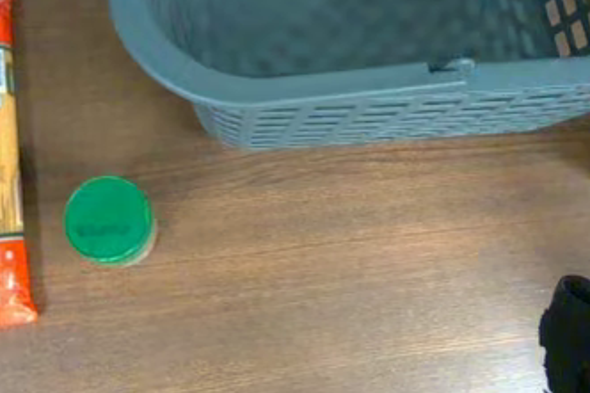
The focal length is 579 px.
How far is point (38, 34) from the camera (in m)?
0.58
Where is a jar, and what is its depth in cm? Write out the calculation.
Position in the image: (109, 221)
Edge pixels: (63, 221), (155, 221)
Size in pixels = 155 - 63 = 92 px
Real size ~ 7.0 cm
Distance = focal length * real size / size in pixels = 579 * 7.0 / 92 = 44.1 cm
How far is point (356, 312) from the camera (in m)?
0.51
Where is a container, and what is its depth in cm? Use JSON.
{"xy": [447, 84], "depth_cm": 28.1}
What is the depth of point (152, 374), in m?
0.49
